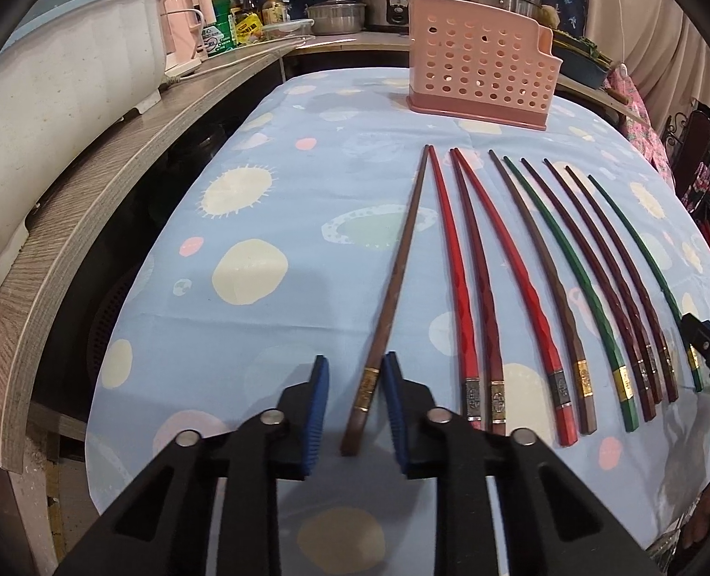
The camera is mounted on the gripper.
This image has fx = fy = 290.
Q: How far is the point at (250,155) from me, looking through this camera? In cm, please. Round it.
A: about 24 cm
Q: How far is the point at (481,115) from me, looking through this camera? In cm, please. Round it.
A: about 27 cm
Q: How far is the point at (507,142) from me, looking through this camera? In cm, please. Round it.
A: about 24 cm
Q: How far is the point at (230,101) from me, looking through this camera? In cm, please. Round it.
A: about 41 cm
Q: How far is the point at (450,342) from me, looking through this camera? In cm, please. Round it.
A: about 13 cm
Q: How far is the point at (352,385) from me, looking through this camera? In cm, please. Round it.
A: about 12 cm
